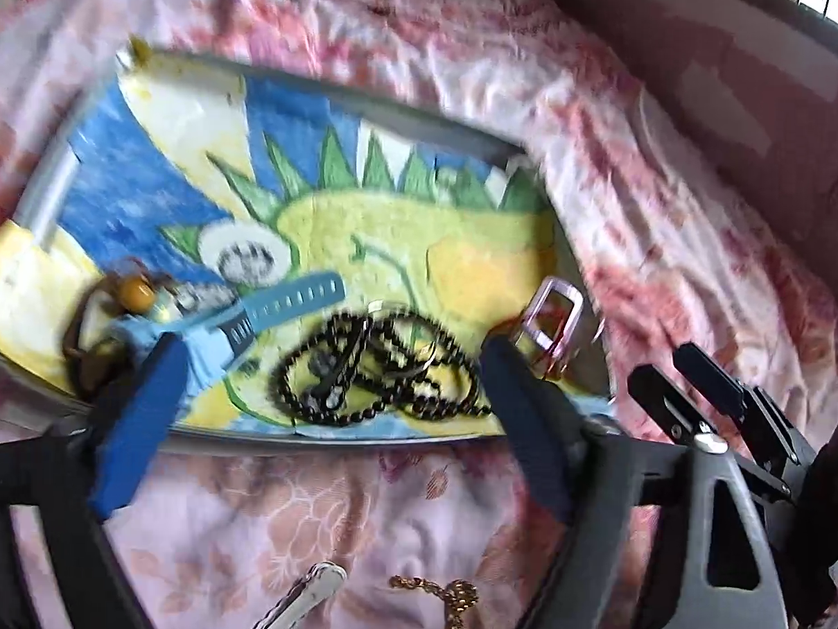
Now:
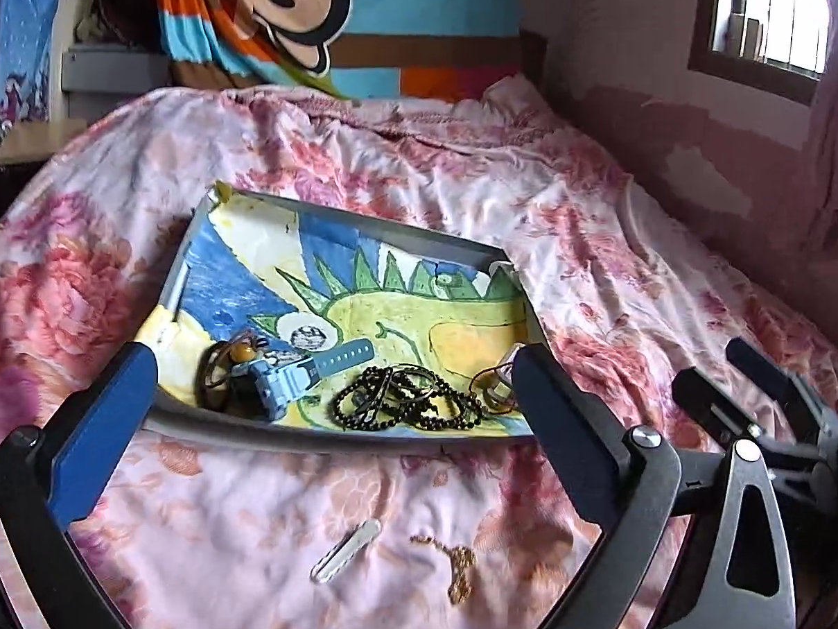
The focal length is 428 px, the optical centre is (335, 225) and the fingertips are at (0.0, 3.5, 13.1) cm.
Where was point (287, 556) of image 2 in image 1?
[206, 625]
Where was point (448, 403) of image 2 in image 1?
[455, 375]
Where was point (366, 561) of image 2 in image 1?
[324, 624]
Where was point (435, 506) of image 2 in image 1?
[427, 528]
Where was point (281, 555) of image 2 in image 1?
[196, 623]
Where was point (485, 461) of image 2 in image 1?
[500, 454]
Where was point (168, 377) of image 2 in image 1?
[20, 339]
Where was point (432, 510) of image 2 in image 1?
[423, 534]
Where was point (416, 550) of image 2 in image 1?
[398, 600]
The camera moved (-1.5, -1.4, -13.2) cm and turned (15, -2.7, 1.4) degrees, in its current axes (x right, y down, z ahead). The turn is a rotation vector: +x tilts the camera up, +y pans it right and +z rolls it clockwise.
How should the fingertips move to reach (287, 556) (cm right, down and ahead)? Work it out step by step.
In image 1: (206, 625)
Lens distortion: too large to triangulate
Estimated depth: about 19.9 cm
Right of the camera: about -2.8 cm
Down from the camera: about 19.9 cm
From the fingertips = (right, down, depth) - fingertips = (-2.8, 19.9, 19.9) - (0.0, 3.5, 13.1) = (-2.8, 16.4, 6.8) cm
If I closed now, would that point be between the fingertips? no
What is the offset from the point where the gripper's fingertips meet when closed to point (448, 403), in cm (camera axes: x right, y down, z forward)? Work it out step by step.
In image 1: (455, 375)
Lens distortion: too large to triangulate
Estimated depth: about 33.5 cm
Right of the camera: about 9.7 cm
Down from the camera: about 15.3 cm
From the fingertips = (right, down, depth) - fingertips = (9.7, 15.3, 33.5) - (0.0, 3.5, 13.1) = (9.7, 11.8, 20.4) cm
If I closed now, would that point be between the fingertips? no
